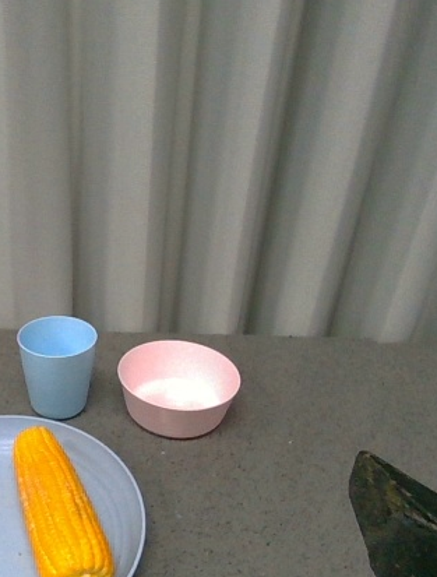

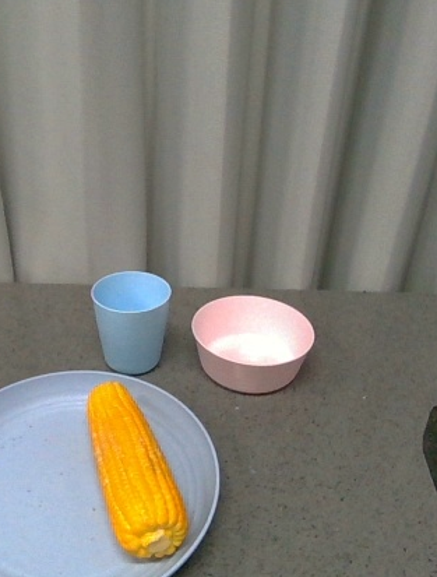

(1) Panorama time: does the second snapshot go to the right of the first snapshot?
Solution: No.
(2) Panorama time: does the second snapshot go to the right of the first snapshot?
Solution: No.
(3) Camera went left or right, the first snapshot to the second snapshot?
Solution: Left.
